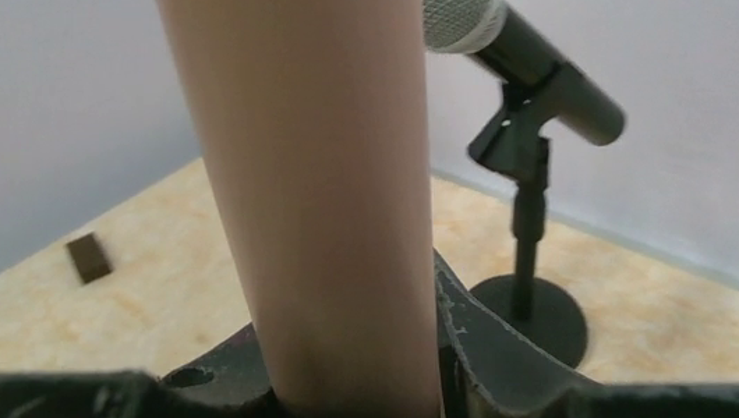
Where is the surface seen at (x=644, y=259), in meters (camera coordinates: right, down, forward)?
(0.260, 0.048, 0.558)

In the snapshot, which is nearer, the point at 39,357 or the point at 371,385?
the point at 371,385

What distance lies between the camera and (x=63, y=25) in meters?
0.643

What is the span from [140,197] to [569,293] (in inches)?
19.21

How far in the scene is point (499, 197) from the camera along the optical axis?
25.77 inches

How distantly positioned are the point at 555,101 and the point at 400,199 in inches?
12.57

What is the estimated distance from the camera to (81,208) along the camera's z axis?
2.413ft

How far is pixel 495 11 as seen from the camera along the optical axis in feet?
0.925

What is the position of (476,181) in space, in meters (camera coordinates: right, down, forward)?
(0.121, -0.031, 0.677)

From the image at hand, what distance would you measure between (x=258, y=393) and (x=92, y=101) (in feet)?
2.344

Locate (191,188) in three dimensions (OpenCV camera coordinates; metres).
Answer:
(-0.208, -0.024, 0.719)

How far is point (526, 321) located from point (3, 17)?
573mm

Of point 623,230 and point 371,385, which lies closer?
point 371,385

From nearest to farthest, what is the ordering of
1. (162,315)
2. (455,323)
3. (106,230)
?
(455,323)
(162,315)
(106,230)

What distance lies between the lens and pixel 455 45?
0.947ft

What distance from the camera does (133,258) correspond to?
2.059 feet

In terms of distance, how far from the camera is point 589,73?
53.7 cm

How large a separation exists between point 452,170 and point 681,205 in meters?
0.249

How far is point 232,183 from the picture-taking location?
6.1cm

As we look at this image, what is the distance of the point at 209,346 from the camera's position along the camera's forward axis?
52.8 cm

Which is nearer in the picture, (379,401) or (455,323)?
(379,401)

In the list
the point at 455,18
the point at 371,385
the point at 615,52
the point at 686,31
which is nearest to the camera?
the point at 371,385

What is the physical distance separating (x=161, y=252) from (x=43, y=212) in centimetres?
17.6
